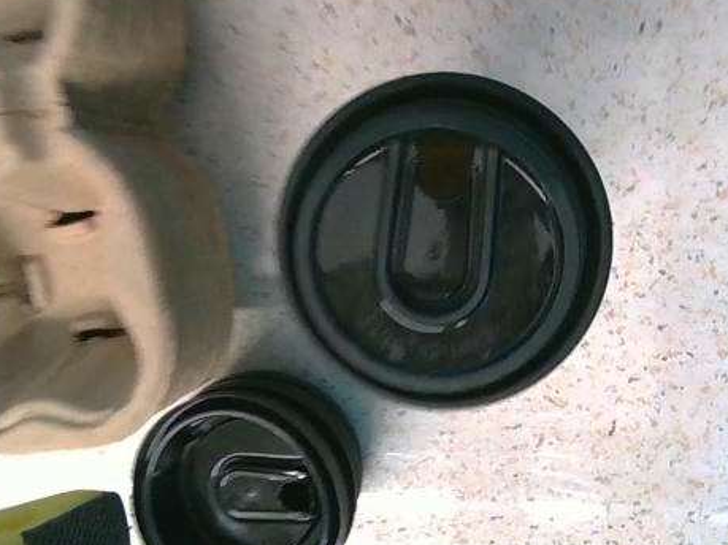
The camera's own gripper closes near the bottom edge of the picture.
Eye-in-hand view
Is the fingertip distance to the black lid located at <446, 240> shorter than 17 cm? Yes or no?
Yes.

